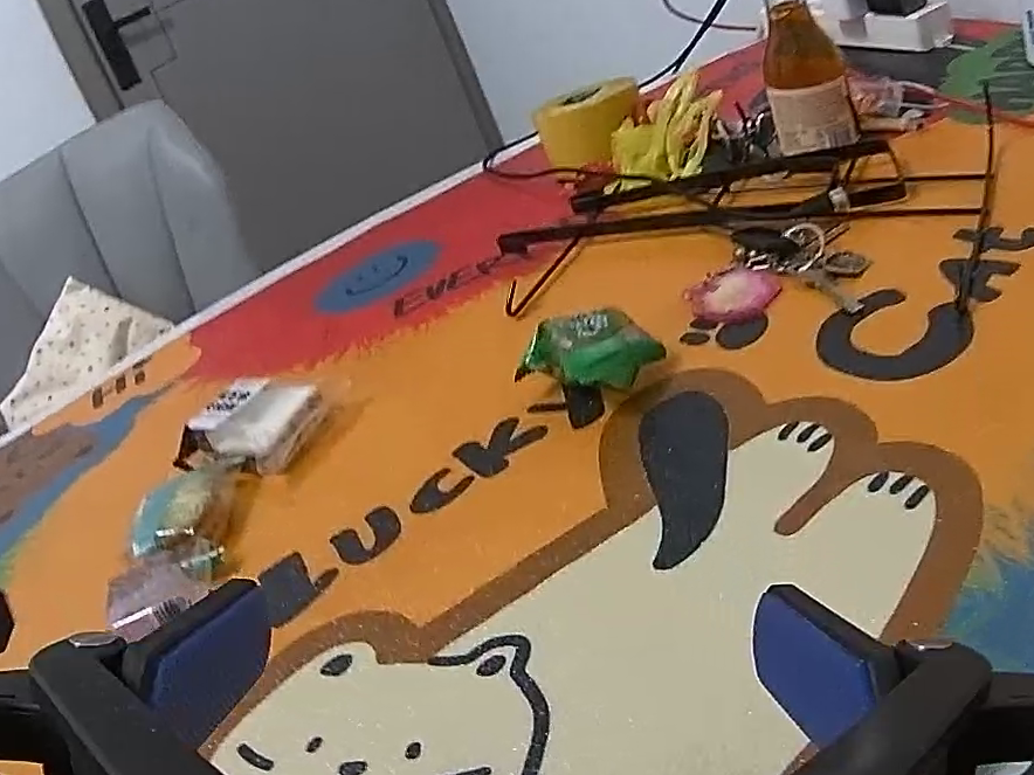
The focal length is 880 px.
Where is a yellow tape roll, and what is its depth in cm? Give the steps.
Location: (573, 125)
Endpoints: (543, 145), (636, 110)
Size in pixels = √((636 − 543)² + (145 − 110)²) = 99 px
Real size ≈ 7.1 cm
Distance from the camera = focal length × real size / size in pixels = 880 × 7.1 / 99 = 63.1 cm
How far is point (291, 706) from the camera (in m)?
0.29
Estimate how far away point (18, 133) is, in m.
1.76
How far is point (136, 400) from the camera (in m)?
0.59
